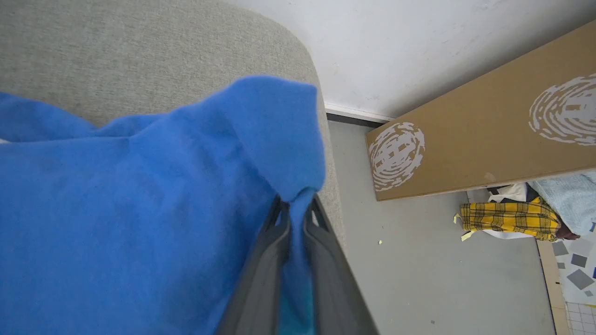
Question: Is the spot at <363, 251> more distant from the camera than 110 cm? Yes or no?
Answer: no

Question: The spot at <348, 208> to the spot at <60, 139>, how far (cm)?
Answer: 64.9 cm

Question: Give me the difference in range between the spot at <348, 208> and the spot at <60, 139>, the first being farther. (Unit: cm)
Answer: 56.7 cm

